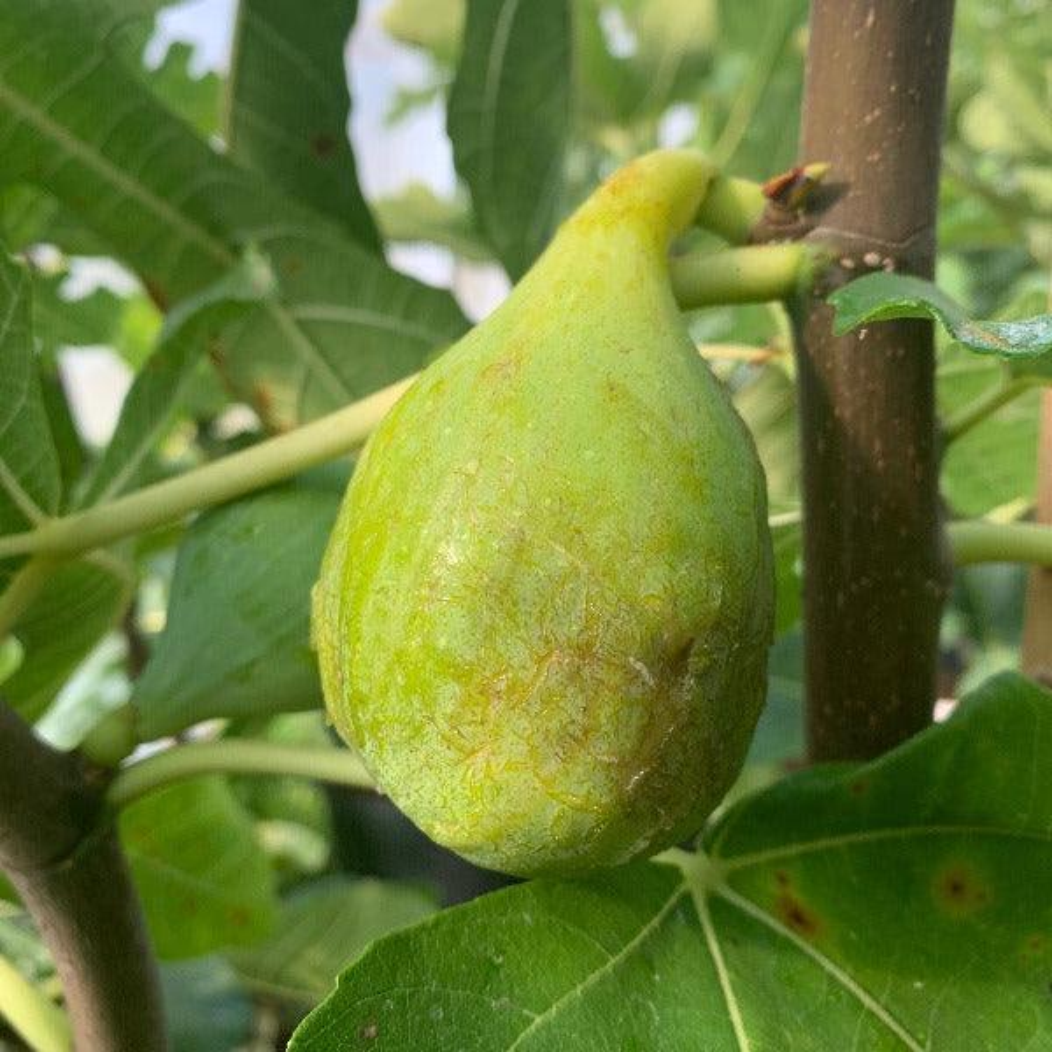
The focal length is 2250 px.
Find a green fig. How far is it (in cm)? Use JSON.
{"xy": [556, 561], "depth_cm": 22.0}
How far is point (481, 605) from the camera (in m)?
0.221
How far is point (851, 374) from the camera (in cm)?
25.6
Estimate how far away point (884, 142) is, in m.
0.254
